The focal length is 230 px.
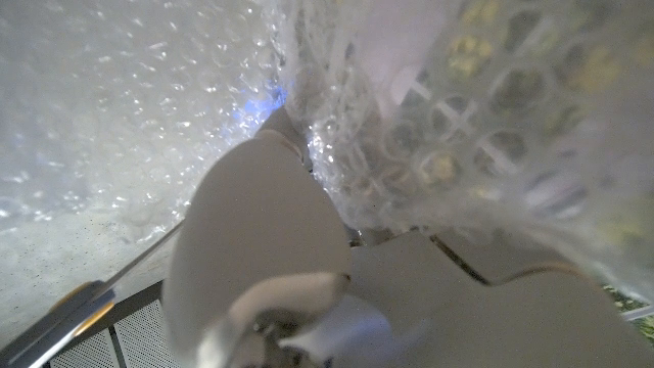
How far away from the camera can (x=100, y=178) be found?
68.2 cm

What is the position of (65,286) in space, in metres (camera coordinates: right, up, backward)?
(-0.972, -0.339, -0.863)

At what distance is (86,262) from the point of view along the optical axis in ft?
2.79

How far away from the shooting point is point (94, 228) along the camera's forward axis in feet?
2.56

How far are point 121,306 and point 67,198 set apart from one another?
28.16 inches

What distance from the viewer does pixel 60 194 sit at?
65.1cm

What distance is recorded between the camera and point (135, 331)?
1.08 meters

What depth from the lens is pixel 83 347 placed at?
100.1 centimetres

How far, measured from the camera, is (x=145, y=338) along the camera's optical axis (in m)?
1.08

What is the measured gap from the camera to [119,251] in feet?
3.01

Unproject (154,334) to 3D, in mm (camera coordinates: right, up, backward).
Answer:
(-805, -642, -1094)

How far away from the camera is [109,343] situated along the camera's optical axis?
103.1cm

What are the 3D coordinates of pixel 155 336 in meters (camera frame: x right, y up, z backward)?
(-0.797, -0.649, -1.090)
